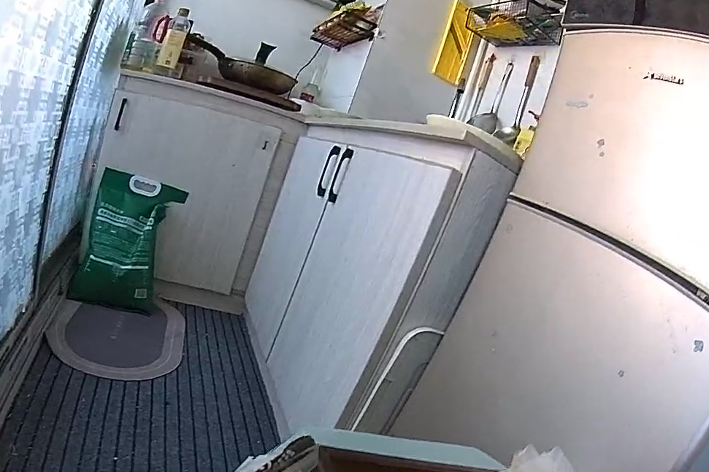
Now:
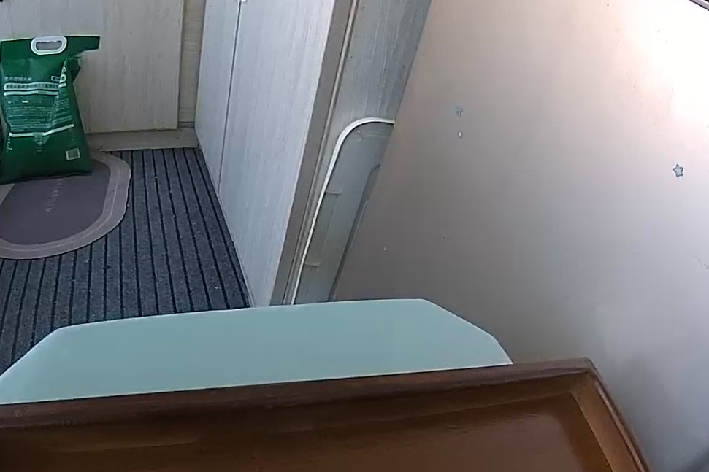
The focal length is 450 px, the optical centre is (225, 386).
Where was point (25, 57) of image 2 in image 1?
[122, 190]
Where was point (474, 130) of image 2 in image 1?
[502, 347]
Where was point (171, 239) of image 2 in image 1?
[221, 392]
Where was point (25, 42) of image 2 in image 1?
[126, 176]
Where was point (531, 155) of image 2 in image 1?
[538, 366]
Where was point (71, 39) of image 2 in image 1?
[165, 187]
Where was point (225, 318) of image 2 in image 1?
[389, 440]
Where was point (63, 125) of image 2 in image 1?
[140, 264]
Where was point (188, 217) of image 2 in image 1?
[234, 376]
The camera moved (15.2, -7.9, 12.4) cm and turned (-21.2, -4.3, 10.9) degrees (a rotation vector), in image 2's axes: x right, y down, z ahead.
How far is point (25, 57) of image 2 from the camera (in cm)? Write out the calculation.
Same point in image 1: (122, 190)
Lens distortion: too large to triangulate
Depth by eye ≈ 86.3 cm
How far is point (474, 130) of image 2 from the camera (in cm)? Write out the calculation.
Same point in image 1: (502, 347)
Lens distortion: too large to triangulate
Depth by eye ≈ 27.1 cm
